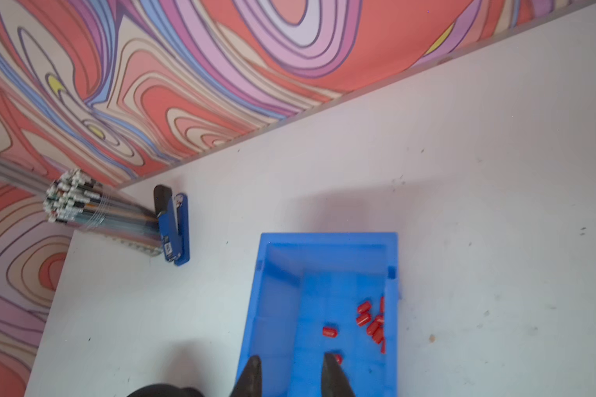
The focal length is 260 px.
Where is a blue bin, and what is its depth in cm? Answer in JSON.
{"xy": [318, 273], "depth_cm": 38.5}
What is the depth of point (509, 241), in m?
0.312
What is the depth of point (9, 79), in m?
0.466
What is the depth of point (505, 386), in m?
0.268
